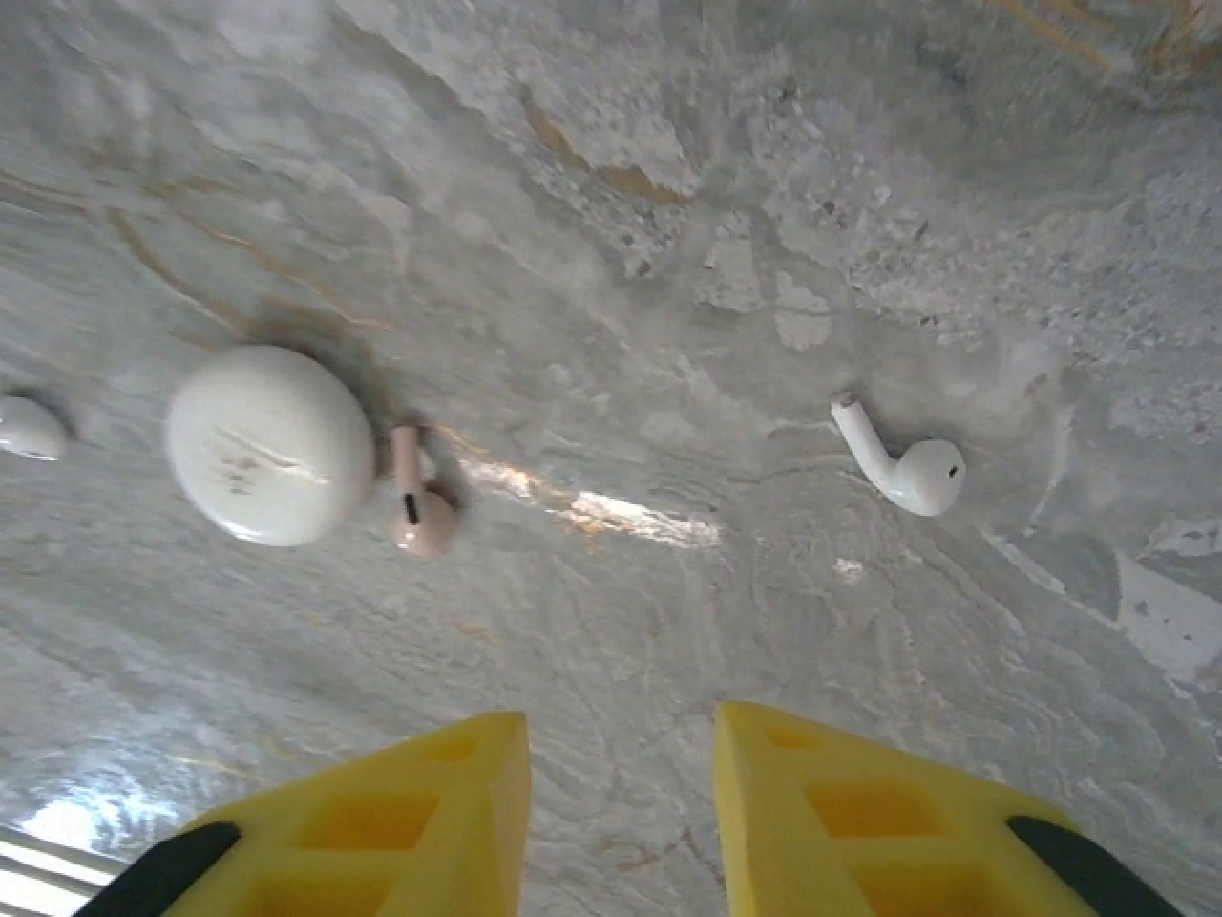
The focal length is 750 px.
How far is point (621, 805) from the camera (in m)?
0.220
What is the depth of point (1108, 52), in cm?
12.9
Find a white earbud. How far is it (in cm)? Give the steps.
Pixel: (904, 459)
Edges: (841, 434), (960, 491)
Span in pixels = √((960 - 841)² + (491 - 434)²) = 132 px
Real span ≈ 2.7 cm
Distance from the camera = focal length × real span / span in pixels = 750 × 2.7 / 132 = 15.3 cm
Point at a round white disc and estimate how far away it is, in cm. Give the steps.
Pixel: (268, 444)
Edges: (205, 365), (335, 527)
Span in pixels = √((335 - 205)² + (527 - 365)²) = 208 px
Real span ≈ 4.7 cm
Distance from the camera = focal length × real span / span in pixels = 750 × 4.7 / 208 = 16.9 cm
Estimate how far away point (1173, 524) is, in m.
0.159
